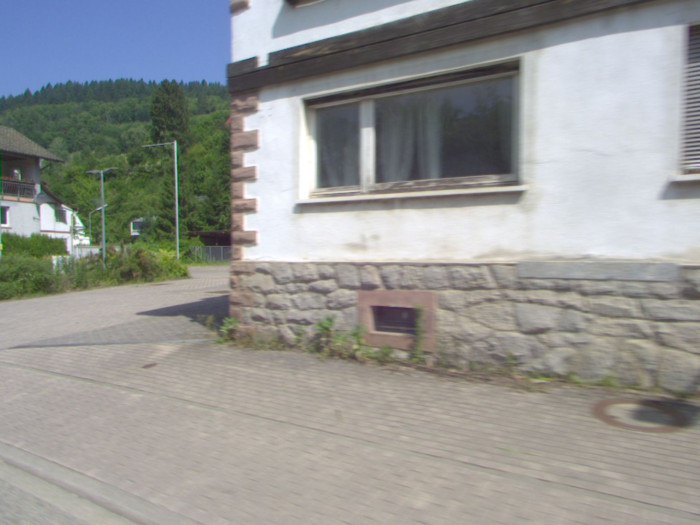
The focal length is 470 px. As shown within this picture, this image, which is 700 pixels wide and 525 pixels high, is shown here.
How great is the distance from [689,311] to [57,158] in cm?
4095

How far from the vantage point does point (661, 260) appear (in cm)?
424

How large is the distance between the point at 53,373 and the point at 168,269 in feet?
60.7

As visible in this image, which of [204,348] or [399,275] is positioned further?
[204,348]

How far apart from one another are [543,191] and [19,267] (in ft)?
62.9

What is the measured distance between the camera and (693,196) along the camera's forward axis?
161 inches

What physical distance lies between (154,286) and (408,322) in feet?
50.8

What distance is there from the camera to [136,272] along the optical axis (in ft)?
72.5

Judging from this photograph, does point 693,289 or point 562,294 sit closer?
point 693,289

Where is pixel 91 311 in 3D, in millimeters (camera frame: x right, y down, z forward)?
(-6547, 1207, 12547)

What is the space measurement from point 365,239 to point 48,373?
4.59 metres

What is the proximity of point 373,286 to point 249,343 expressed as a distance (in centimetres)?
208

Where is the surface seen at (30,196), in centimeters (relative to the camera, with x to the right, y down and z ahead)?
(-2255, -450, 3542)

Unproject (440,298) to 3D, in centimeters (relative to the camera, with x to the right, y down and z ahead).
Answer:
(106, 41, 541)

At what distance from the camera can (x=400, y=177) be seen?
6204mm

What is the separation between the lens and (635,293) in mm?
4288

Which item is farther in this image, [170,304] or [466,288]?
[170,304]

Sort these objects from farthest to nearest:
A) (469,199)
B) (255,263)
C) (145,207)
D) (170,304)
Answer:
(145,207), (170,304), (255,263), (469,199)

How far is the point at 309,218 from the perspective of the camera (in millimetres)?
6474

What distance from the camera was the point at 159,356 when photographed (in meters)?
6.85

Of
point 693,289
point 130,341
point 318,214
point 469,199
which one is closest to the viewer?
point 693,289

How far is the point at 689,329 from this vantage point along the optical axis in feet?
13.3

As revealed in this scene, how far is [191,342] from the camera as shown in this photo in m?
7.51
